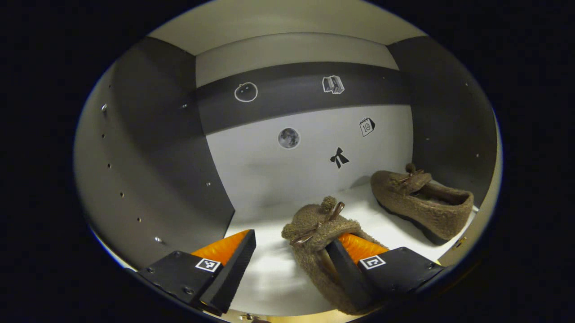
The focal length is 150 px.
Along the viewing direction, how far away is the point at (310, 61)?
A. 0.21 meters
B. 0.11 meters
A. 0.21 meters
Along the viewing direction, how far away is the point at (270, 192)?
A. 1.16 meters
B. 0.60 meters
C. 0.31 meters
C. 0.31 meters
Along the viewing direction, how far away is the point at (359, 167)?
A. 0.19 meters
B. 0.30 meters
B. 0.30 meters
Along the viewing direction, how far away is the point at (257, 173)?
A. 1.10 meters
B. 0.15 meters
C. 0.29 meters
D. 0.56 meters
C. 0.29 meters
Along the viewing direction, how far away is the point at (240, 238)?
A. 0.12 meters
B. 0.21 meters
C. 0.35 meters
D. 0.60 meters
A. 0.12 meters
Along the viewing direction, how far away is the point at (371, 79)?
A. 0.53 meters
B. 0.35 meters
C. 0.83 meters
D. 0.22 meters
D. 0.22 meters
